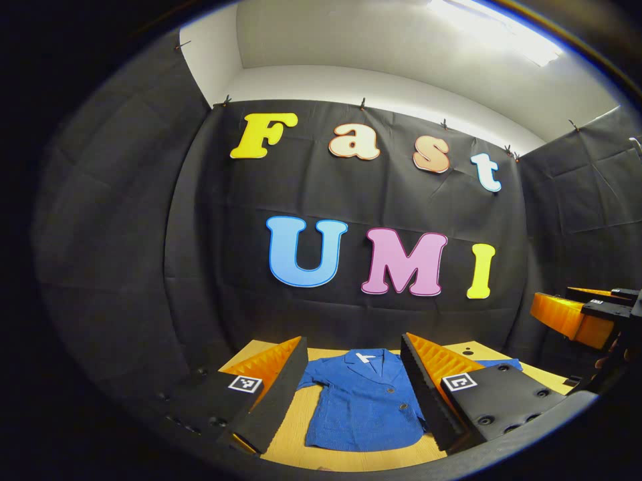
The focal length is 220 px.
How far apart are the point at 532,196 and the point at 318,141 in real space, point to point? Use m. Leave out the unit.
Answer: 1.283
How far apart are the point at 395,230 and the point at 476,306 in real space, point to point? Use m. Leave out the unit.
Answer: 0.624
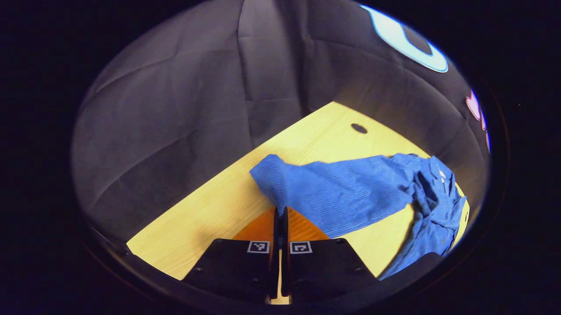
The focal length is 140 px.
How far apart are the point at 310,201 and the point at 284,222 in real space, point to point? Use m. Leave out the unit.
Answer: 0.077
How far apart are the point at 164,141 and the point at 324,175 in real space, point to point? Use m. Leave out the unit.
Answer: 0.545
